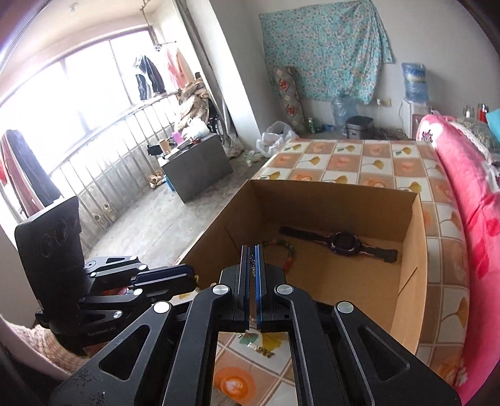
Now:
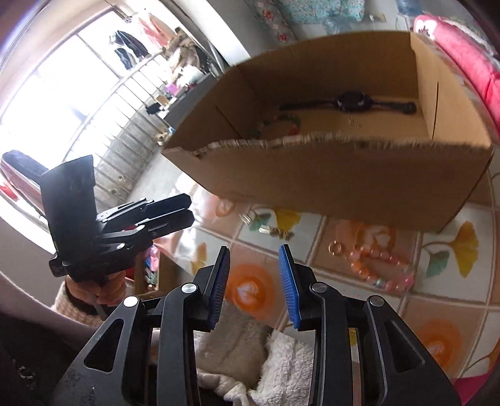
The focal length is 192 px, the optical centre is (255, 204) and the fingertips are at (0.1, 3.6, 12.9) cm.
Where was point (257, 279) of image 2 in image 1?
[242, 378]
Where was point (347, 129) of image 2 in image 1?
[333, 275]
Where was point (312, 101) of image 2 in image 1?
[310, 233]
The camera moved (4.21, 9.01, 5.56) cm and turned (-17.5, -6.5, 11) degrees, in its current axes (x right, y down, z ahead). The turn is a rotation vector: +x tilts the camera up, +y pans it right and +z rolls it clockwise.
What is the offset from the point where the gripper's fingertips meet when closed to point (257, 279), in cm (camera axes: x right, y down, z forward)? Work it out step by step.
In image 1: (242, 378)
Lens distortion: too large to triangulate
Depth by eye ≈ 17.4 cm
Right of the camera ≈ 0.2 cm
Down from the camera ≈ 7.1 cm
From the fingertips = (right, down, depth) − fingertips = (0.2, 7.1, 17.4) − (0.1, 3.6, 12.9) = (0.1, 3.5, 4.5) cm
Between the fingers? no
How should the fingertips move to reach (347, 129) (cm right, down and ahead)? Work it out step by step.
In image 1: (333, 275)
Lens distortion: too large to triangulate
Depth by eye ≈ 20.5 cm
Right of the camera ≈ 11.3 cm
Down from the camera ≈ -9.4 cm
From the fingertips = (right, down, depth) − fingertips = (11.3, -9.4, 20.5) − (0.1, 3.6, 12.9) = (11.2, -13.0, 7.6) cm
Between the fingers? no
